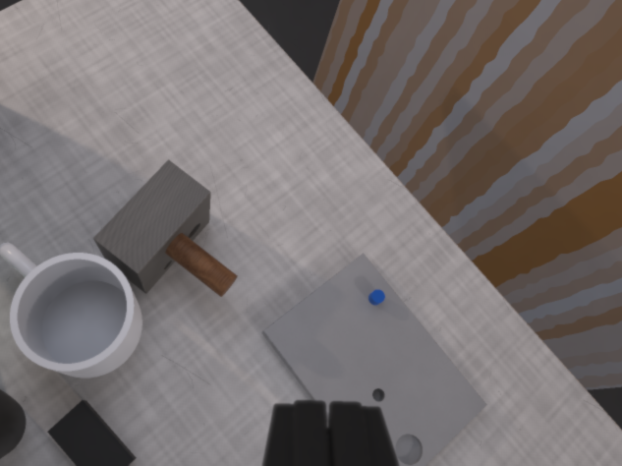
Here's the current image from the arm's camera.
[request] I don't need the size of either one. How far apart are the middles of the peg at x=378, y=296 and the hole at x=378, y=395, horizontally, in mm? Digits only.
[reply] 70
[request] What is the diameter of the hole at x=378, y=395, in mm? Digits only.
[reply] 9
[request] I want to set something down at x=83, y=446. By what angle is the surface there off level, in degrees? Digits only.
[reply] 0
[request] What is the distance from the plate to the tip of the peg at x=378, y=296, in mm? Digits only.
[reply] 10
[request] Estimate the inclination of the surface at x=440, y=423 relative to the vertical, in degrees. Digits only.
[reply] 90
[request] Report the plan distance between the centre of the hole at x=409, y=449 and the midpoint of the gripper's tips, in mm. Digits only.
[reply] 118
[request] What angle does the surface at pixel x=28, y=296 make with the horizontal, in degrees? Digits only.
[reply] 89
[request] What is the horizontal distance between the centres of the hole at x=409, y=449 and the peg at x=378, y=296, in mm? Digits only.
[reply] 108
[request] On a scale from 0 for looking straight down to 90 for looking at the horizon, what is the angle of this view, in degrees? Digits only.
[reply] 20
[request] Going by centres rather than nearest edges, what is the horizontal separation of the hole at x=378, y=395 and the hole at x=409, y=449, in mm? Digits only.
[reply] 41
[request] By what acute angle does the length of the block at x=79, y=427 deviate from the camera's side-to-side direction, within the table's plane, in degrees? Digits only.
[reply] 44
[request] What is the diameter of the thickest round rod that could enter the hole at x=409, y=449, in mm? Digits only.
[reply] 20
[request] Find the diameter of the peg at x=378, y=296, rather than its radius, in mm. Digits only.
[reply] 10
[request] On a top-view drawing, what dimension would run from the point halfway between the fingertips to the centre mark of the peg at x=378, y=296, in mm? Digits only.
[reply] 132
